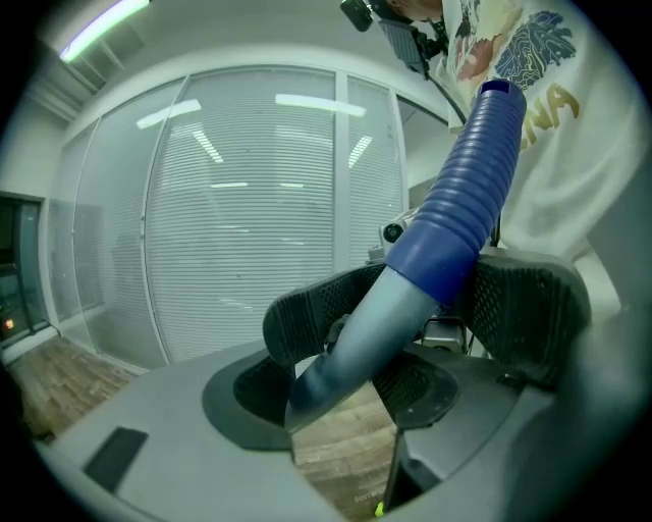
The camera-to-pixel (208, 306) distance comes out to 30.0 inches.
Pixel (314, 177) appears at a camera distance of 33.6 inches.
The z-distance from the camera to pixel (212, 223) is 29.1 inches.
